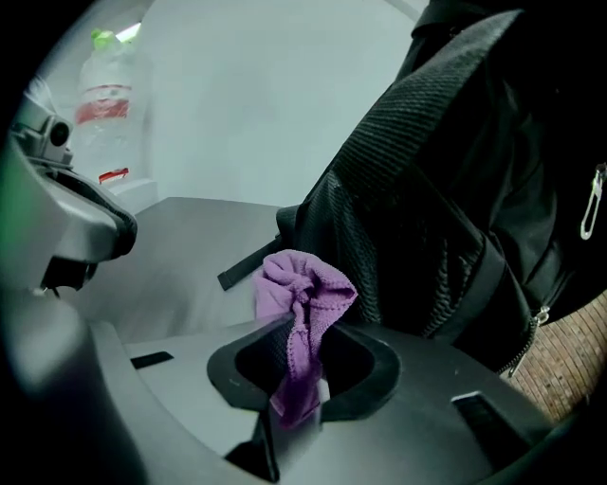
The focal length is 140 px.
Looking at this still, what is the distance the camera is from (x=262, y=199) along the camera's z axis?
566mm

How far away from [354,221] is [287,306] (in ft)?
0.274

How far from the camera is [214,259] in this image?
244 millimetres

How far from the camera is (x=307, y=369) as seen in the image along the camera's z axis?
0.091 metres

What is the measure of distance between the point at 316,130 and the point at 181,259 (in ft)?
1.947

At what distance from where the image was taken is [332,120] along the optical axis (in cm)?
45.1

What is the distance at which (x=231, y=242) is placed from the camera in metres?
0.301

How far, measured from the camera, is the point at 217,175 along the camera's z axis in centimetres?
47.4

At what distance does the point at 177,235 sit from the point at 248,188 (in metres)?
0.342

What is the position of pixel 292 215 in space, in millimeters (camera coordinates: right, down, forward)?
(-14, -31, 153)

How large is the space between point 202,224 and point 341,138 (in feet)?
1.944

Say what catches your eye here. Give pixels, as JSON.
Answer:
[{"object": "cloth", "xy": [303, 285]}]

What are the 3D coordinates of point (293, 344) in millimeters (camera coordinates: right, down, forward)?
(-9, 75, 93)

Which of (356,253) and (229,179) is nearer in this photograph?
(356,253)

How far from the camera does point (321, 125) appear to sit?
17.93 inches

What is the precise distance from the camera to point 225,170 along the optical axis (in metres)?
0.473

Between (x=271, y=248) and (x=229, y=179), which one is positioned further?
(x=229, y=179)

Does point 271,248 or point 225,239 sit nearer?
point 271,248
